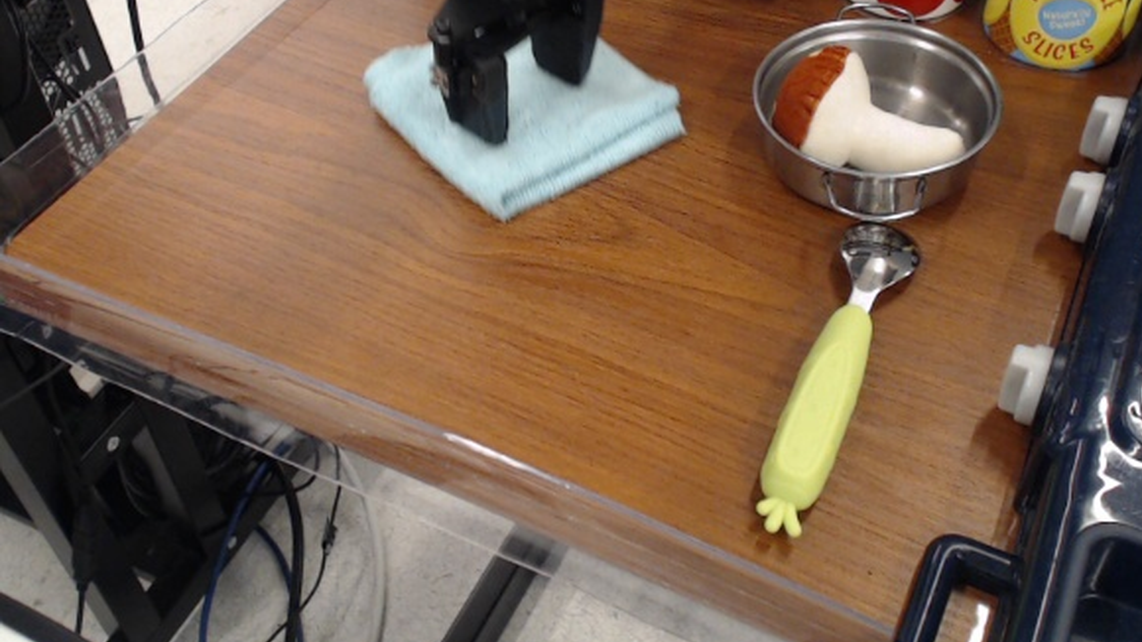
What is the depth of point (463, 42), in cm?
46.8
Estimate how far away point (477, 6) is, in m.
0.467
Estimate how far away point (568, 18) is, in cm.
52.0
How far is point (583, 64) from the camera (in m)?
0.533
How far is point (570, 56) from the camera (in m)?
0.533
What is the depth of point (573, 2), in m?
0.512
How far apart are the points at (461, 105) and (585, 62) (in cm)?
6.3
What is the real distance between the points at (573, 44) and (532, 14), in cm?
3.5
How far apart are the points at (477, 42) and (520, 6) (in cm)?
2.2
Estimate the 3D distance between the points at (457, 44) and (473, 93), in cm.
2.2
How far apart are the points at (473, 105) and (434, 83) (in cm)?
2.9
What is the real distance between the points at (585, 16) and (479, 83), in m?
0.066
